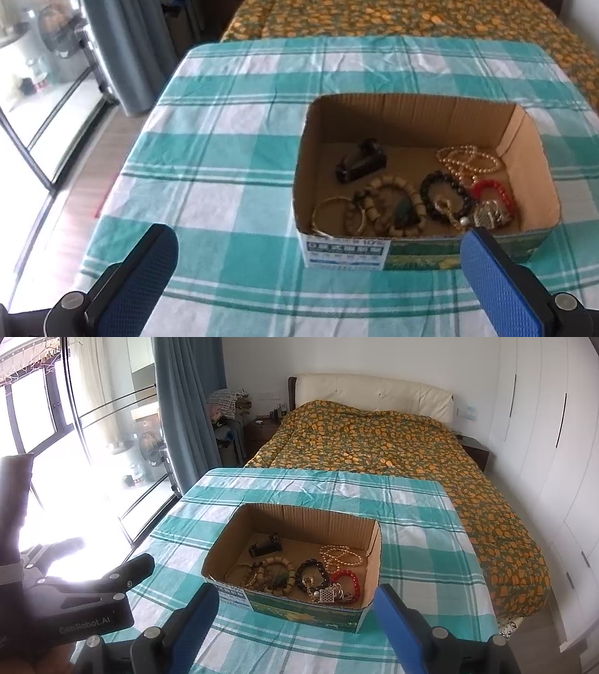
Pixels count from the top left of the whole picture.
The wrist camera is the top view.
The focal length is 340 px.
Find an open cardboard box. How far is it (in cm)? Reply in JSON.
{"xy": [529, 153], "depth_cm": 38.5}
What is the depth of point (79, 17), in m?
1.613
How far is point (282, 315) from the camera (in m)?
0.325
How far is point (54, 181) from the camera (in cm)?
139.7
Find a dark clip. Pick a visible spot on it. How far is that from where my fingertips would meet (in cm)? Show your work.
Where the fingertips would meet: pixel (316, 219), depth ≈ 13.1 cm
Dark clip: pixel (360, 161), depth ≈ 43.9 cm
Ahead = object depth - fingertip depth = 43.9 - 13.1 = 30.8 cm
Right of the fingertips ≈ 5.7 cm
Down from the fingertips ≈ 0.4 cm
Straight-line distance = sqrt(ahead^2 + right^2 + down^2) = sqrt(30.8^2 + 5.7^2 + 0.4^2) = 31.3 cm
